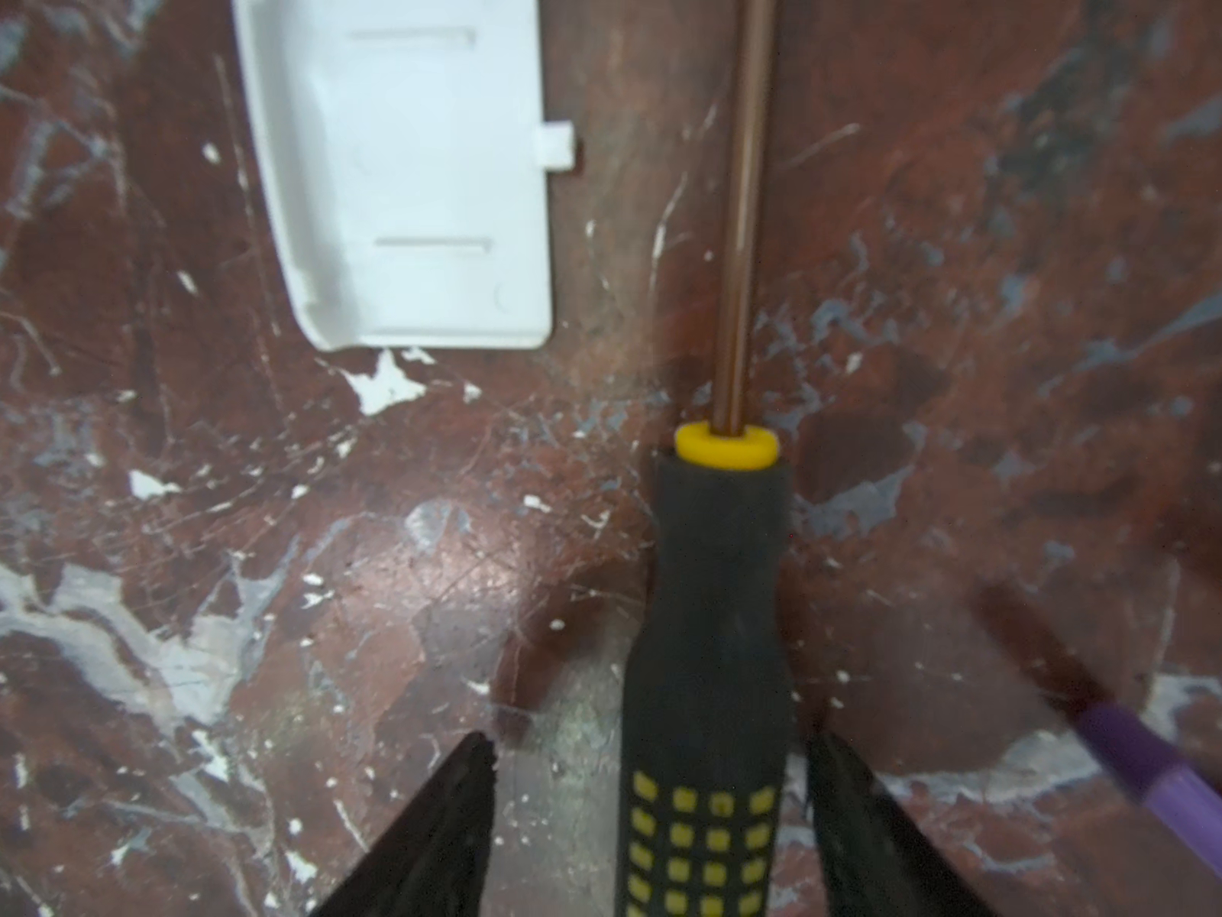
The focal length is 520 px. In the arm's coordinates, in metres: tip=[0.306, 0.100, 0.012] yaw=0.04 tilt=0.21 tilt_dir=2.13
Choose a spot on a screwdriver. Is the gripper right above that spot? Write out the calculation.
Screwdriver: at (707, 727)
Where the gripper would land: (639, 758)
Offset right in the picture ≈ 0.012 m
Offset up in the picture ≈ 0.025 m
Picture right, in the arm's axes = (cos(yaw), sin(yaw)) = (cos(0.04), sin(0.04)) = (0.999, 0.040)
Picture up, in the arm's axes = (-sin(yaw), cos(yaw)) = (-0.040, 0.999)
Move = offset right · picture right + offset up · picture up = 0.012 · (0.999, 0.040) + 0.025 · (-0.040, 0.999) = (0.011, 0.025) m
Goal = tip + move = (0.306, 0.100) + (0.011, 0.025) = (0.317, 0.125) m
Length of the move = √(0.011² + 0.025²) = 0.027 m
Lined up (within 0.02 m)? 0.027 ≥ 0.02, so no
